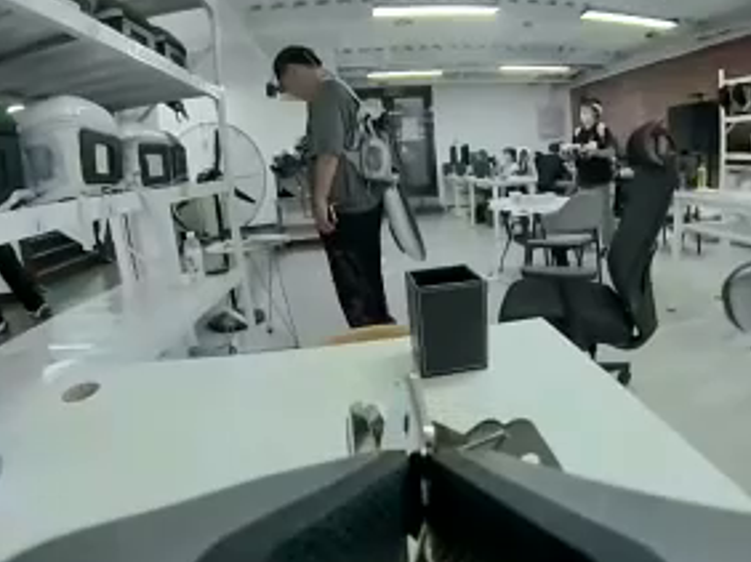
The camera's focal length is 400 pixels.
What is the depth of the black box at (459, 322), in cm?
47.5
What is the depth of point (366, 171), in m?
1.736
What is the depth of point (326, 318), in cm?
260.2
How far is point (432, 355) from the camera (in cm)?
47.3
